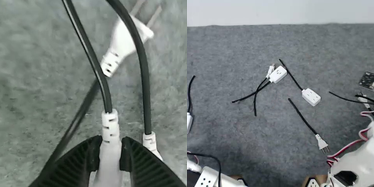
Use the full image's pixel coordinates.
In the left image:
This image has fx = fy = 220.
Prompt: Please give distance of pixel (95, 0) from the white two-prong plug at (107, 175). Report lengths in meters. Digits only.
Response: 0.101

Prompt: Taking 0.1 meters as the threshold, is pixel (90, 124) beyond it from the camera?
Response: yes

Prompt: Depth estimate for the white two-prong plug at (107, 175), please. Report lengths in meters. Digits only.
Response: 0.123

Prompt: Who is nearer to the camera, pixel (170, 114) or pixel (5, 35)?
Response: pixel (5, 35)

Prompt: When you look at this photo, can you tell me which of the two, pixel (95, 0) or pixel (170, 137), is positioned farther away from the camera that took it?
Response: pixel (170, 137)

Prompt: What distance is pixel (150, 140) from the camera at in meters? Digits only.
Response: 0.168

